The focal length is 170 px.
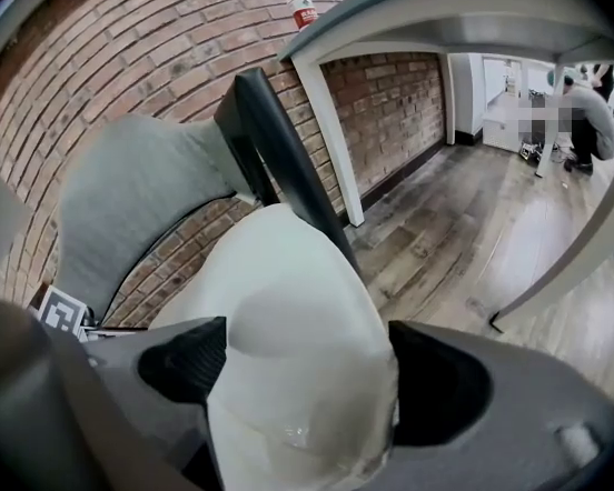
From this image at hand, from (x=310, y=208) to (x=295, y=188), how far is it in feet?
0.06

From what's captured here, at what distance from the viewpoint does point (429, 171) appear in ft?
2.79

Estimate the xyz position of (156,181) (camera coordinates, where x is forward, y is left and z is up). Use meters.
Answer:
(0.225, 0.269, 0.112)

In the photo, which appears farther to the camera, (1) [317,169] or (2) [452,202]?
(2) [452,202]

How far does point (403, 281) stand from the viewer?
0.57 m

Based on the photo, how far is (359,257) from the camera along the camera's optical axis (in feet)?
2.29

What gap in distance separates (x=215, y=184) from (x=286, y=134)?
0.21 m

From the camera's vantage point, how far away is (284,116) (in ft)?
0.24

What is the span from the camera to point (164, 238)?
1.445 ft

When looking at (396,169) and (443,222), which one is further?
(396,169)

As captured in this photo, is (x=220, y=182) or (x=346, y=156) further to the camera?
(x=346, y=156)

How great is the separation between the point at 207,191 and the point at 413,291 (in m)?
0.67

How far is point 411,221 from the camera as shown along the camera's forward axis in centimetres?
70.5

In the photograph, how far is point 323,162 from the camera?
600mm

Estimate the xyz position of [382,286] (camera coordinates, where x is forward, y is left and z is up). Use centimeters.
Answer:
(59.4, -27.9, -15.2)

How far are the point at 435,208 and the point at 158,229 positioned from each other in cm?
102.6

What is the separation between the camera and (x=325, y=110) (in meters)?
0.44
